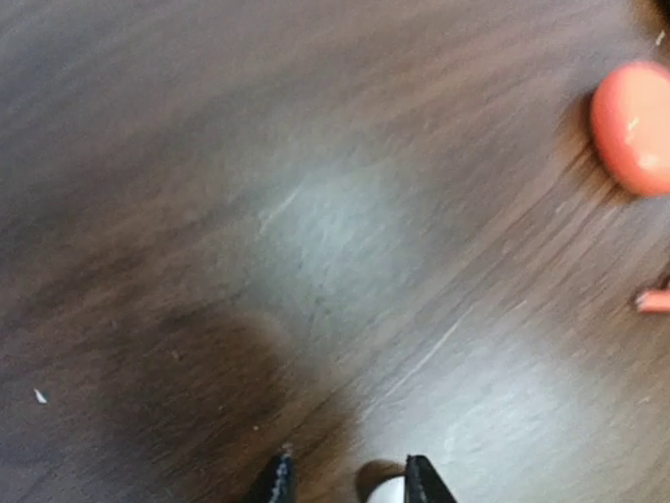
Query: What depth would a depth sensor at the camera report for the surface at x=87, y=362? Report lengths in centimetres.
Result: 11.2
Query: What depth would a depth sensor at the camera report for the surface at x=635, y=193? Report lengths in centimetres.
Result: 14.3
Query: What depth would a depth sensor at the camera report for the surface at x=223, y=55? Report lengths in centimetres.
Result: 12.8
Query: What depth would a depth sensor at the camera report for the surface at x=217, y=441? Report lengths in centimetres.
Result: 11.4
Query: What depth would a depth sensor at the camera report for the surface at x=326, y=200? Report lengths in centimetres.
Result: 12.7
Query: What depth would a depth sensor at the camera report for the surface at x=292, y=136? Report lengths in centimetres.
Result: 12.8
